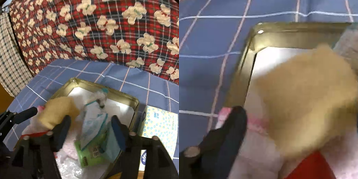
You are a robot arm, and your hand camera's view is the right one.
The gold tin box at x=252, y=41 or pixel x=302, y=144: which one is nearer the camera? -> pixel x=302, y=144
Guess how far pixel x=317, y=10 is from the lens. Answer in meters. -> 0.313
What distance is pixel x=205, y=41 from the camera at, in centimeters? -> 30.3
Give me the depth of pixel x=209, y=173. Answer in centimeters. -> 7.5
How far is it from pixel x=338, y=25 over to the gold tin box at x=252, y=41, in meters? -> 0.099
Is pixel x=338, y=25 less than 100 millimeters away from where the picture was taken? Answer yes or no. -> no
